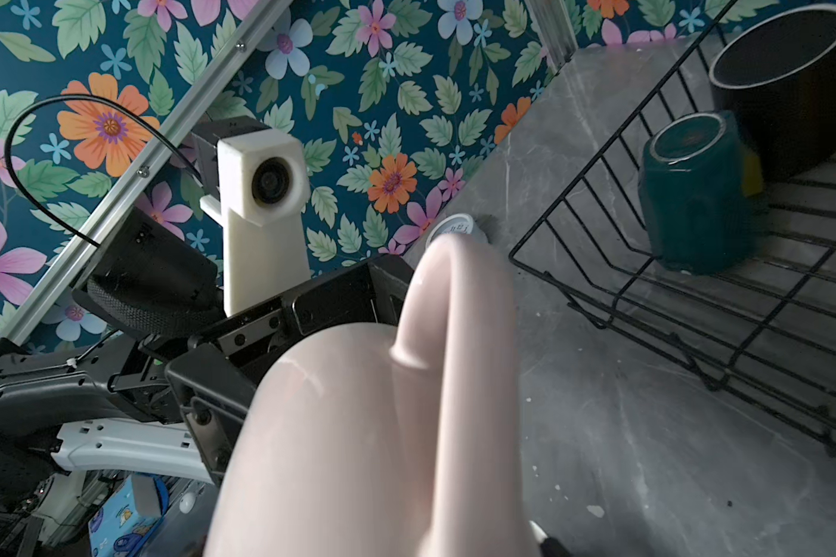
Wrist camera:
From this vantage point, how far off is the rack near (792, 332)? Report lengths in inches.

roughly 12.6 in

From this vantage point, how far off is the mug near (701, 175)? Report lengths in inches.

roughly 11.8 in

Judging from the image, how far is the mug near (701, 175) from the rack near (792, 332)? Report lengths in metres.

roughly 0.144 m

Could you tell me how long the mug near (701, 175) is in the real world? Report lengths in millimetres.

roughly 126 mm

